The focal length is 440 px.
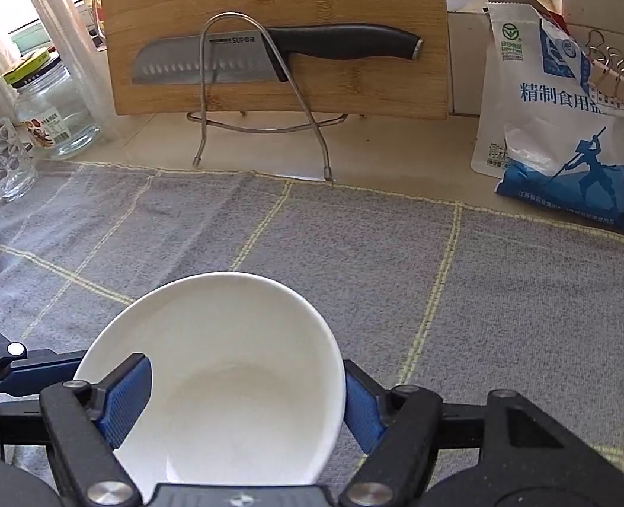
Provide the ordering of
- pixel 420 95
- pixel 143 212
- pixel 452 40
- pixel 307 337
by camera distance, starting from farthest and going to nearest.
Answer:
pixel 143 212 > pixel 452 40 > pixel 420 95 > pixel 307 337

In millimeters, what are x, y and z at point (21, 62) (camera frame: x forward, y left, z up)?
(449, 373, 260)

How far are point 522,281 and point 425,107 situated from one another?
146 mm

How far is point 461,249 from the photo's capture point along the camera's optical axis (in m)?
0.297

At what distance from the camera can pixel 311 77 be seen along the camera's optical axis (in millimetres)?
342

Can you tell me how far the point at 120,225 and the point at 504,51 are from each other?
0.373 m

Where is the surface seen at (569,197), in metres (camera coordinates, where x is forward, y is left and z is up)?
(0.280, -0.189, 0.040)

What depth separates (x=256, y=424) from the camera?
0.471 feet

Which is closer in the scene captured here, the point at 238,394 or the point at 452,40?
the point at 238,394

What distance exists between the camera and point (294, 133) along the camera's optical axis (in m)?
0.436

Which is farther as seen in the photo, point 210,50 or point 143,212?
point 143,212

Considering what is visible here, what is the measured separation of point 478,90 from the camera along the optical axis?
38.3 cm

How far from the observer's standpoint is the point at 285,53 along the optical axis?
32.9 cm

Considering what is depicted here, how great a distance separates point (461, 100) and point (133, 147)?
0.381 m

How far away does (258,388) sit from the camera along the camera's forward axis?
14.9 centimetres

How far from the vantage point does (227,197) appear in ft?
1.248

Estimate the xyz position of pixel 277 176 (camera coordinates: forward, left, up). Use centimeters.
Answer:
(39.3, 3.1, 6.9)

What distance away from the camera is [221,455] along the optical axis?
0.140 m

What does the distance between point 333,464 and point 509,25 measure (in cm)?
32.6

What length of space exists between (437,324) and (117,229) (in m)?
0.300

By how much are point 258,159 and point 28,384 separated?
313 mm

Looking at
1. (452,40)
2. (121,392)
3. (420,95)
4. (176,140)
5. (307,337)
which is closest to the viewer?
(121,392)

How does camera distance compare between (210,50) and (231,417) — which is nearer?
(231,417)
